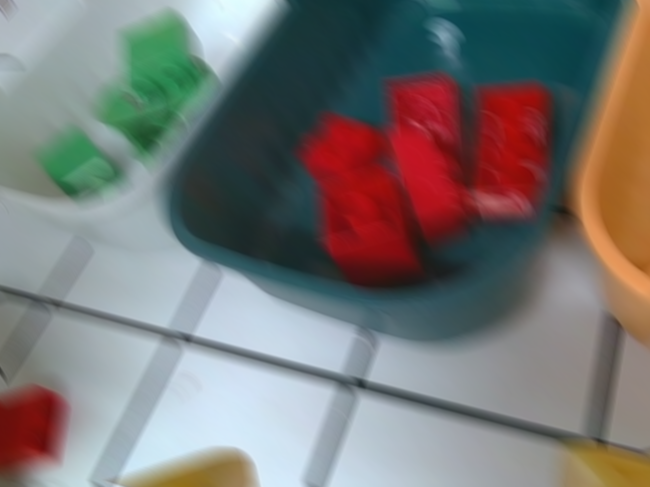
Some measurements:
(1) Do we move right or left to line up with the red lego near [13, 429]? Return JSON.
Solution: {"value": "left"}
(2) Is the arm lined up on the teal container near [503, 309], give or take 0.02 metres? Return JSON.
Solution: {"value": false}
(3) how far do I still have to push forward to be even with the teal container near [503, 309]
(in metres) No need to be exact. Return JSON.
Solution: {"value_m": 0.12}
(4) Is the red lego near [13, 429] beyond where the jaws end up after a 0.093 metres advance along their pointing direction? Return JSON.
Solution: {"value": true}
